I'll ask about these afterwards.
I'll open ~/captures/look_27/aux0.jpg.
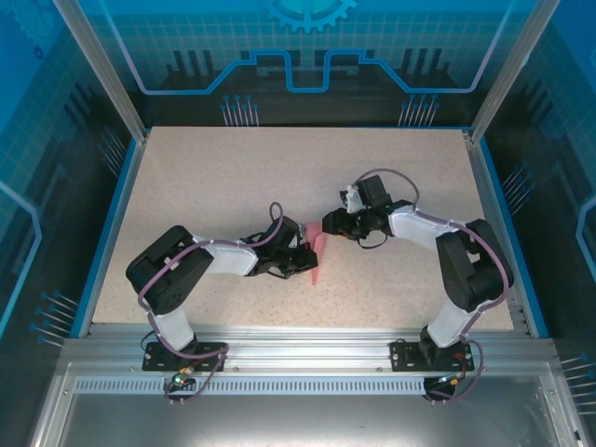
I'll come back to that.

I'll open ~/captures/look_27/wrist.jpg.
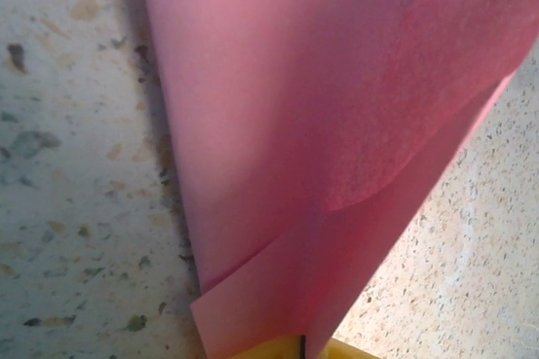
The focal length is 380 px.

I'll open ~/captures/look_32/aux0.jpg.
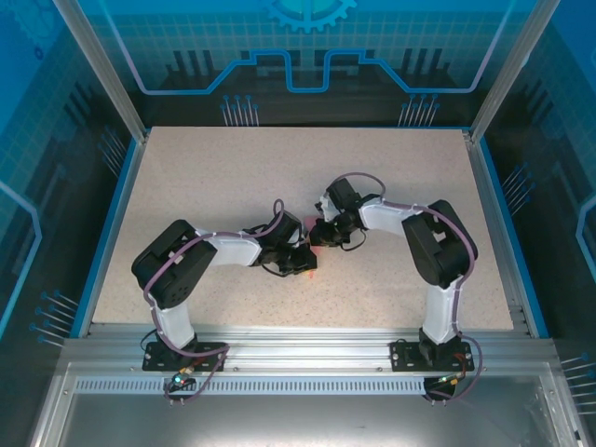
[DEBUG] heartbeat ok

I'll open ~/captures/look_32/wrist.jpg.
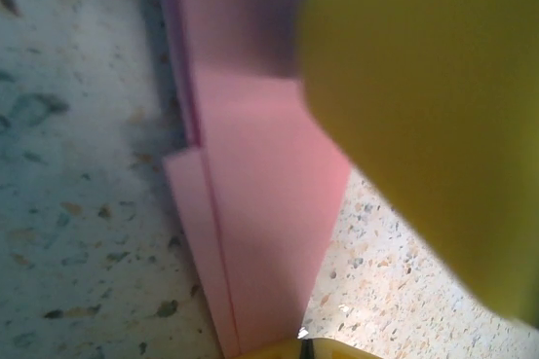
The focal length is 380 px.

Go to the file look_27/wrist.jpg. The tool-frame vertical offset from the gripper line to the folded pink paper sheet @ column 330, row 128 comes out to 5.3 cm up.
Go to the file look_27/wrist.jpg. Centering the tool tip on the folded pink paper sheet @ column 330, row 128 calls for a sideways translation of 0.5 cm to the right.
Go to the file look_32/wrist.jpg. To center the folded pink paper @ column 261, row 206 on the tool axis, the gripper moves 0.8 cm to the left and 4.3 cm up.
